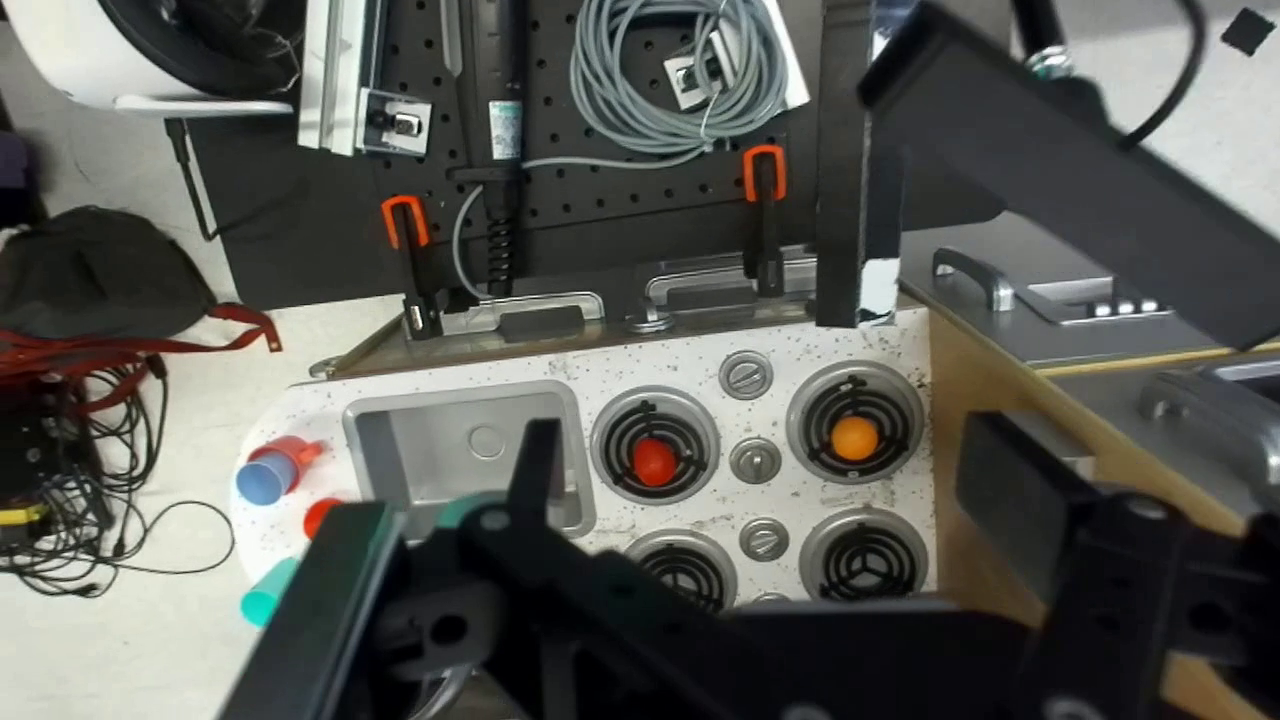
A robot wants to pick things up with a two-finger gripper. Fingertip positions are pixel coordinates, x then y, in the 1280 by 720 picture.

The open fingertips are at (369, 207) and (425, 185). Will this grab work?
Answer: No

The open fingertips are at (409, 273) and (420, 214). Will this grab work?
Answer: No

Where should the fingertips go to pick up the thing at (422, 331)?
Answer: [[391, 275], [455, 275]]

